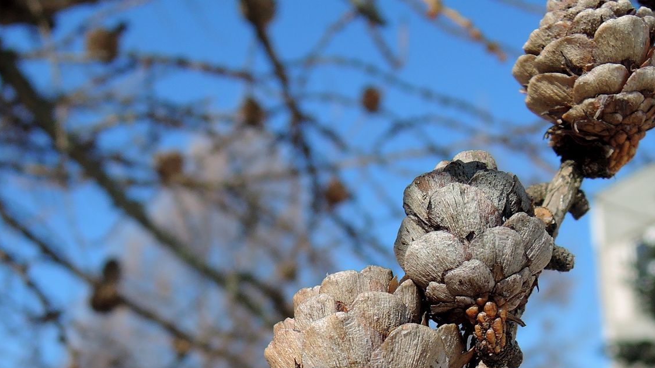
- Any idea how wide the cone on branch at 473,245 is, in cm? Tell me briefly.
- Edge to edge, the cone on branch at 473,245 spans 1.9 centimetres.
